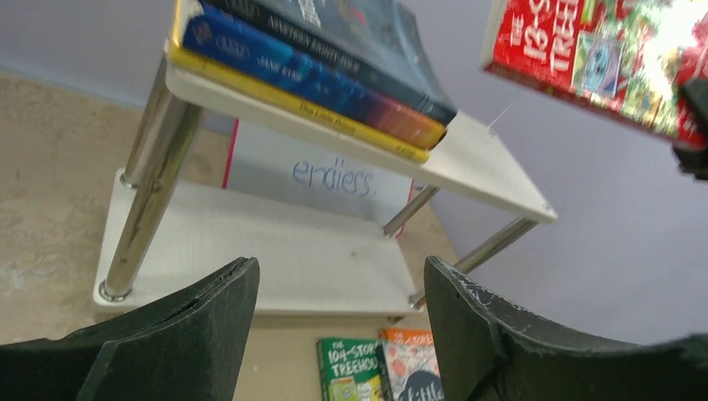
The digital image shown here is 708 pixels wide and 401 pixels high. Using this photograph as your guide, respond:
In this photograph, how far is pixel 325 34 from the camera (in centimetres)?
22.4

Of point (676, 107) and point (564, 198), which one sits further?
point (564, 198)

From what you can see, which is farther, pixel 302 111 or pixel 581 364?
pixel 302 111

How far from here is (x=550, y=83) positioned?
24.4 centimetres

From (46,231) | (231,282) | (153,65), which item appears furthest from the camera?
(153,65)

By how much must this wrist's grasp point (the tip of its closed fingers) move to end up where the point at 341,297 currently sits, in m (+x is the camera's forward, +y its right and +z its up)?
(0.409, -0.019, -0.121)

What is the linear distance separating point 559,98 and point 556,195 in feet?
2.206

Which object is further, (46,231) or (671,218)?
(671,218)

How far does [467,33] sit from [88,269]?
0.786 m

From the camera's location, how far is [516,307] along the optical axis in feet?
0.302

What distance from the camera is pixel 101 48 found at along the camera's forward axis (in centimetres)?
57.9

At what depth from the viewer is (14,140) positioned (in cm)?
48.0

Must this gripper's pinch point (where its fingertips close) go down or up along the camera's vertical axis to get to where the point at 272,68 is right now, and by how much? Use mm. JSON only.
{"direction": "up", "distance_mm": 107}

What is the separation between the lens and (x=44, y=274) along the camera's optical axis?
0.403m

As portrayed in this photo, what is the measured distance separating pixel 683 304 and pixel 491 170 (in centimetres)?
50.3

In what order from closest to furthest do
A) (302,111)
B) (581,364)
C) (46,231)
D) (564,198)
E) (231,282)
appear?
(581,364), (231,282), (302,111), (46,231), (564,198)

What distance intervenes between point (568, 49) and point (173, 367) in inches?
11.32

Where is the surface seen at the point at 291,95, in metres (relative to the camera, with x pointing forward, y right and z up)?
(0.238, -0.045, 0.072)

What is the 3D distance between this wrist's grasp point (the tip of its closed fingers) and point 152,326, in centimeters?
8.1

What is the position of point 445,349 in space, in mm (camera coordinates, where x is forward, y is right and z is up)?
(114, 27, -46)

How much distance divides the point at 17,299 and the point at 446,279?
47.6cm

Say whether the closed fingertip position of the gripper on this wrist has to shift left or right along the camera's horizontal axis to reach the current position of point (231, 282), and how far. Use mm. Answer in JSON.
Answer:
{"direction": "left", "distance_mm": 33}

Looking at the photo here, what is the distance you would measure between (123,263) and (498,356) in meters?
0.364

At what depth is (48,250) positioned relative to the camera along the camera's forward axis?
420mm

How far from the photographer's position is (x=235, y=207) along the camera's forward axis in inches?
21.57

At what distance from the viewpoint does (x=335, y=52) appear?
229mm

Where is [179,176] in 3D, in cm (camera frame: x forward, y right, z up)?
(27.9, -14.1, 2.1)
